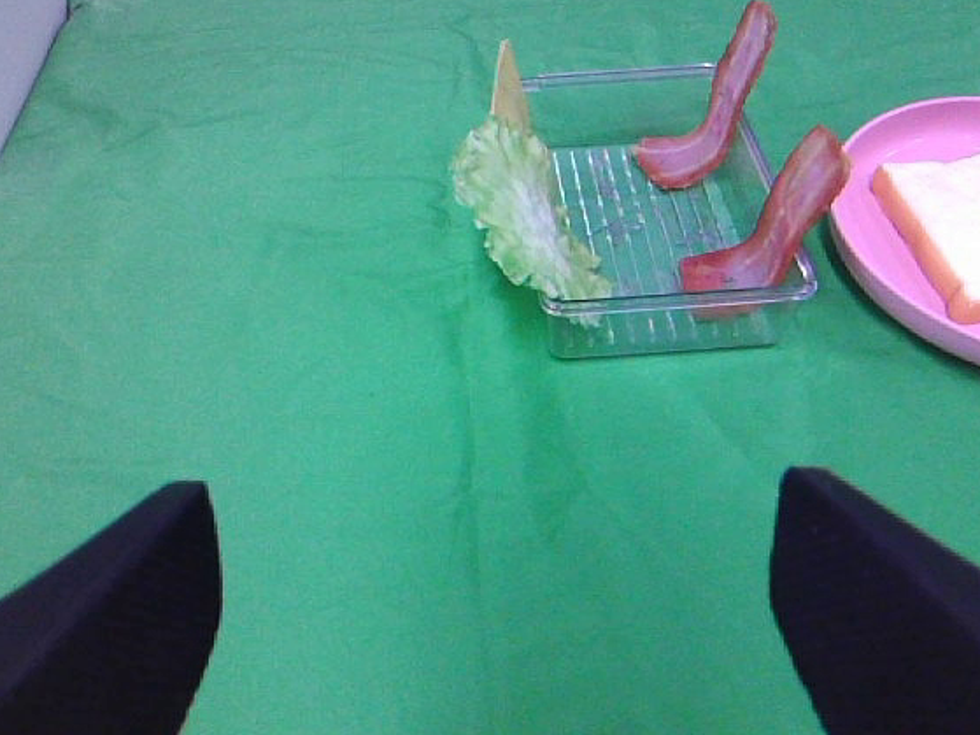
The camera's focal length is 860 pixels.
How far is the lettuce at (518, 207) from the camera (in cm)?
44.4
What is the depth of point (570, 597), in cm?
36.6
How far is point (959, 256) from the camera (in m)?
0.458
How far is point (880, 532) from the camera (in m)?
0.097
